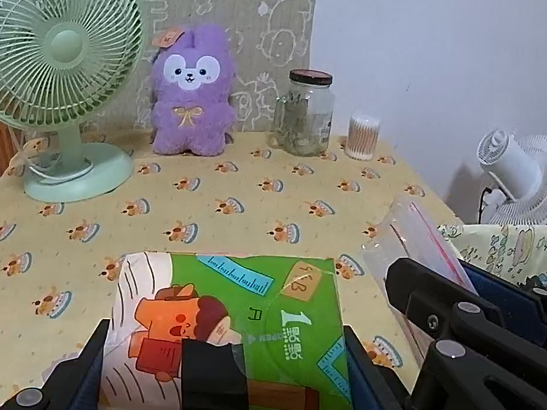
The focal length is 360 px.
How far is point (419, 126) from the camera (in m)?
0.706
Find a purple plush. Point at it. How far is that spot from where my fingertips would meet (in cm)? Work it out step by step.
Where the fingertips would meet: pixel (222, 326), depth ≈ 13.1 cm
Purple plush: pixel (191, 76), depth ≈ 53.6 cm
Forward = object depth - fingertip depth = 53.6 - 13.1 = 40.5 cm
Right of the fingertips ≈ -5.0 cm
Down from the fingertips ≈ -28.1 cm
Distance = √(forward² + right² + down²) = √(40.5² + (-5.0)² + (-28.1)²) = 49.5 cm
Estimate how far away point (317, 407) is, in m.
0.087
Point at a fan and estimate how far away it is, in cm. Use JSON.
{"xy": [57, 30], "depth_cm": 30.6}
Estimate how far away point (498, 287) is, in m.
0.097
